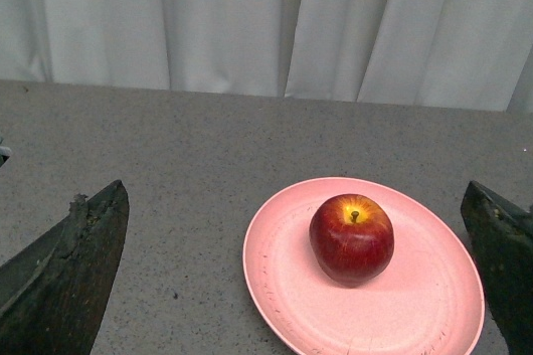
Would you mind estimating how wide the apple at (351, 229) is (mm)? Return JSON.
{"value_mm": 76}
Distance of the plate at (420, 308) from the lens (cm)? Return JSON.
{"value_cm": 37.3}
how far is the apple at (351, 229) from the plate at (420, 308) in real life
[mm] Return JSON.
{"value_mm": 105}
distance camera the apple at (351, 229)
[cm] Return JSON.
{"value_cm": 35.8}
